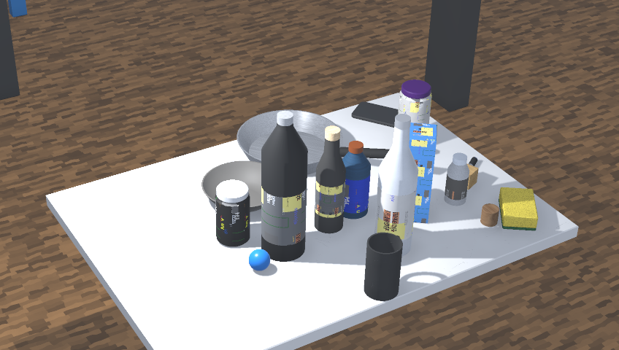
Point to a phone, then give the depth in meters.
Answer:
(375,114), 2.599 meters

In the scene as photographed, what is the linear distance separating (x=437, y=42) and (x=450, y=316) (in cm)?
121.6

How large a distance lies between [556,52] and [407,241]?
7.744 ft

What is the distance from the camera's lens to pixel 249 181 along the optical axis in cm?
234.0

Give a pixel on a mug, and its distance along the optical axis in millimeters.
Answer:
(382,266), 1990 millimeters

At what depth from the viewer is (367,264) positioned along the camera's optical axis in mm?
2012

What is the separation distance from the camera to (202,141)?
366.0 centimetres

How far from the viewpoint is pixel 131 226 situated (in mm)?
2212

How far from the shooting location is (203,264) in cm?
211.5

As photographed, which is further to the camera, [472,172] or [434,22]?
[434,22]

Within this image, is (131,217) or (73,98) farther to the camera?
(73,98)

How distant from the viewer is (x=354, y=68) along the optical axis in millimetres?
4124

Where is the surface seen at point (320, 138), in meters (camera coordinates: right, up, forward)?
(0.026, 0.086, 2.507)

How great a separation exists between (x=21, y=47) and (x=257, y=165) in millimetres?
2166

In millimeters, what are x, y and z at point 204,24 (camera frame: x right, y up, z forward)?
(-432, 617, 4412)

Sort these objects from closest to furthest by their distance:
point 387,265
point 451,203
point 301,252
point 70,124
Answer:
point 387,265 < point 301,252 < point 451,203 < point 70,124

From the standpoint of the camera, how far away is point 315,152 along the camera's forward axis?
2456 mm

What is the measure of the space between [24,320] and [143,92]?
1.258 metres

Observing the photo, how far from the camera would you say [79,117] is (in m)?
3.771
